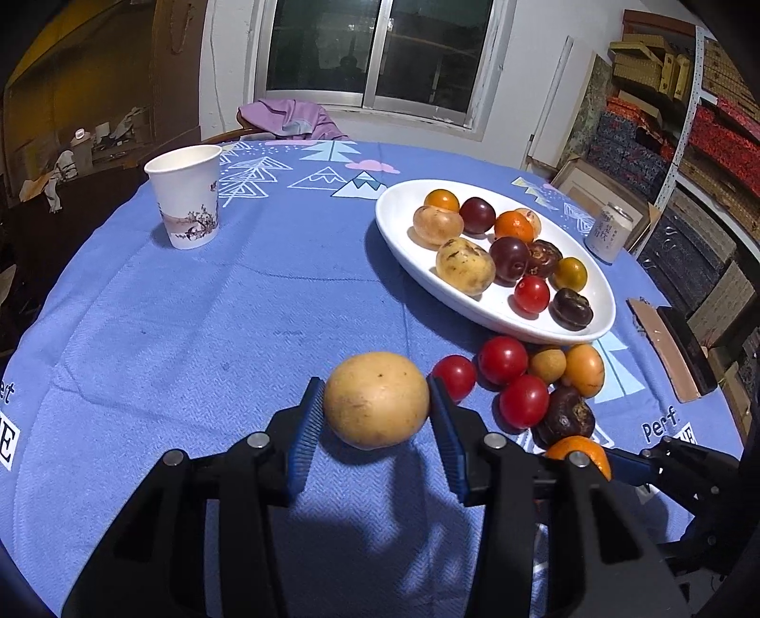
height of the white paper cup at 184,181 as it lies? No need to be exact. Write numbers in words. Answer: eight centimetres
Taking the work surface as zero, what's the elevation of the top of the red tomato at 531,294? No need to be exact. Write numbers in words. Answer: four centimetres
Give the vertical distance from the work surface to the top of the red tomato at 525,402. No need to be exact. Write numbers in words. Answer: three centimetres
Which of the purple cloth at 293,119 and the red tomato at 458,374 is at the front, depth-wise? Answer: the red tomato
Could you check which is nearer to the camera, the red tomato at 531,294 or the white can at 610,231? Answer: the red tomato
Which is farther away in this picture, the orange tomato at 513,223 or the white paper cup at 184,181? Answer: the orange tomato
